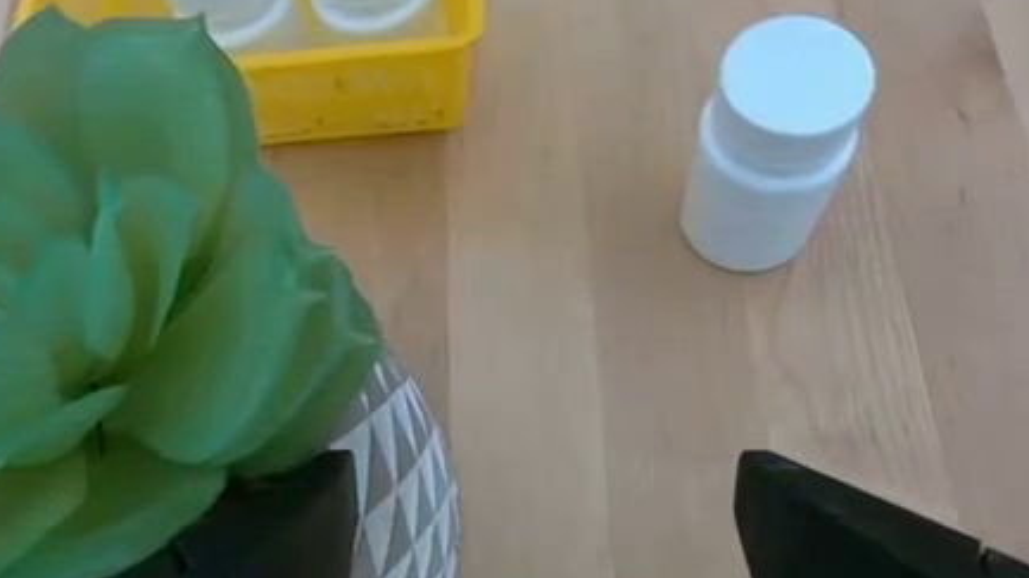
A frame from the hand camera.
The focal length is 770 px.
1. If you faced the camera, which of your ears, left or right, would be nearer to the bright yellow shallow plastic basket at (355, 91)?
Right.
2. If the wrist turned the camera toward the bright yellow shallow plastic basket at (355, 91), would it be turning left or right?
Left.
